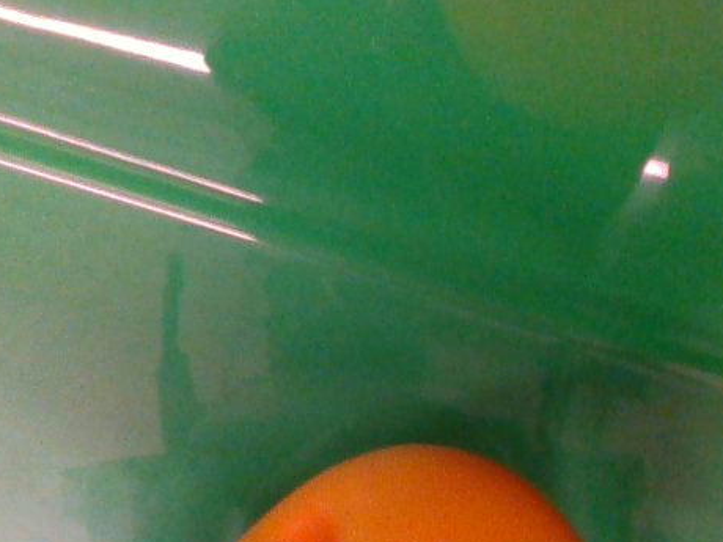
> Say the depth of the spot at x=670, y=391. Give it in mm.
165 millimetres
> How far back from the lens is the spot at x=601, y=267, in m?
0.165 metres
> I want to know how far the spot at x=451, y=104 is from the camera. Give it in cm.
16.5 centimetres
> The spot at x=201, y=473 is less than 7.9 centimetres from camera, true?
No
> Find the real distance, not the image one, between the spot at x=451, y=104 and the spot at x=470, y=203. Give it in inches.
0.7 inches
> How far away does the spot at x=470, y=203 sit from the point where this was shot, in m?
0.165 metres
